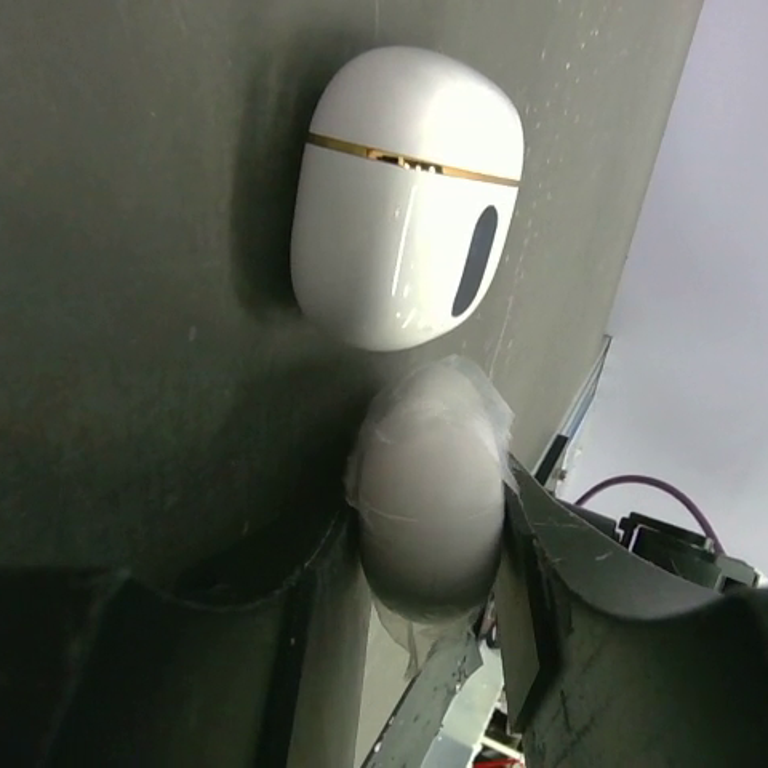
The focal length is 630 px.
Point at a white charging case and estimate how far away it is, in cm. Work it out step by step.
Pixel: (415, 143)
Edge pixels: (373, 348), (435, 53)
Apparent span = √((435 − 373)² + (348 − 53)²) = 301 px
Actual span ≈ 4.2 cm
Depth = focal length × actual span / apparent span = 630 × 4.2 / 301 = 8.8 cm
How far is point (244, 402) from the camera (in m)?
0.099
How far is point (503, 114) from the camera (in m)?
0.099
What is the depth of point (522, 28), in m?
0.154
